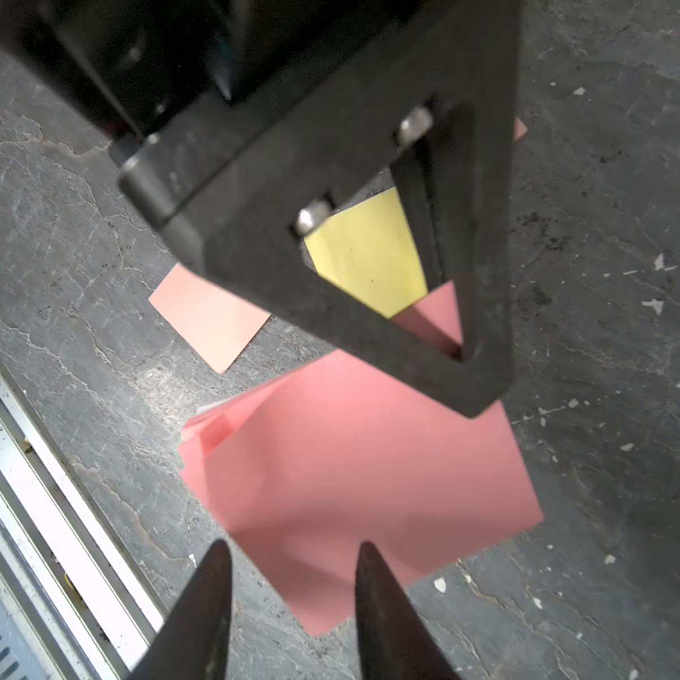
> The pink page at (209, 327) — how far ahead of the fingertips along the approach axis?
Around 17.6 cm.
> The pink page at (209, 327), relative to the gripper: left side or right side?
Left.
